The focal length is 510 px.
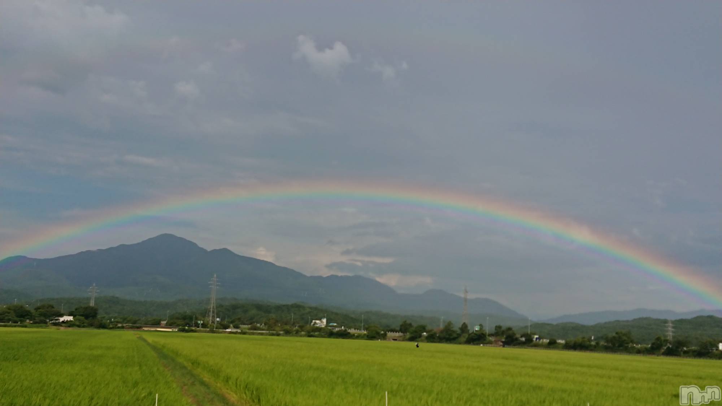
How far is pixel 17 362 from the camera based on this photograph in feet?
91.8

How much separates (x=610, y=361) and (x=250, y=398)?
55.2 metres

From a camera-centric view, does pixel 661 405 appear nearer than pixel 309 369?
Yes

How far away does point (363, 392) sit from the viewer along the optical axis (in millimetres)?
20828

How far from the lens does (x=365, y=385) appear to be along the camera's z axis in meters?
23.7

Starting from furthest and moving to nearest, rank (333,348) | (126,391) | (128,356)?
(333,348) → (128,356) → (126,391)

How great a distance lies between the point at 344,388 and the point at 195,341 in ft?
165

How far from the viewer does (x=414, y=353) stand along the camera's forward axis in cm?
5925

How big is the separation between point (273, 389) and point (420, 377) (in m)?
11.5

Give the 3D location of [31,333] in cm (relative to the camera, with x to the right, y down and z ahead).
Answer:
(-4640, 1839, 7212)

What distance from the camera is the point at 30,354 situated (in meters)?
33.9

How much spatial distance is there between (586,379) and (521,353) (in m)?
45.7

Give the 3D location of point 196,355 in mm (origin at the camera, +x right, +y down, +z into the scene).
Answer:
(-12115, 11200, 37688)

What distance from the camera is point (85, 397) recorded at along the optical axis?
1720 centimetres

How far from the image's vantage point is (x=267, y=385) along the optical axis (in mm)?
20469

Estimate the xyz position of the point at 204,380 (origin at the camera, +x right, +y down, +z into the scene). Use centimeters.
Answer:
(-846, 956, 2764)

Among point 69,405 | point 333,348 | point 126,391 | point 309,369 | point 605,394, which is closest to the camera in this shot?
point 69,405

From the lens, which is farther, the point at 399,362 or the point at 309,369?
the point at 399,362

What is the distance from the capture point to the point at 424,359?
4719cm

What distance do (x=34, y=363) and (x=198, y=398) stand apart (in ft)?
42.2

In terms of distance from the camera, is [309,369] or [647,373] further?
[647,373]

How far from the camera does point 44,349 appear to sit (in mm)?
40031

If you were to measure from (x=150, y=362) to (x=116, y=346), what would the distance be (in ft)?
59.4
